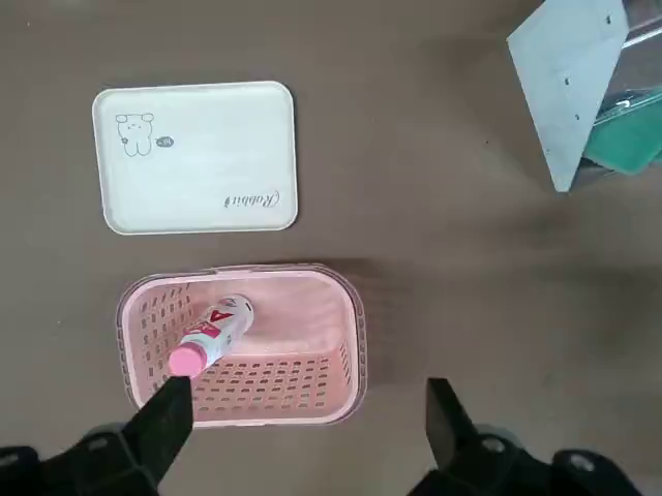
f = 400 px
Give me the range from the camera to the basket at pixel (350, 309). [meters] ~0.463 meters.
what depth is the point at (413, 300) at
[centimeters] ~63.6 centimeters.
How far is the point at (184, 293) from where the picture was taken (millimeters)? ~618 millimeters.
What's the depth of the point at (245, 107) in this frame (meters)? ~0.601 meters.
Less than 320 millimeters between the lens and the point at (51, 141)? No.
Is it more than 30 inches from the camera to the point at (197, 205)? No.
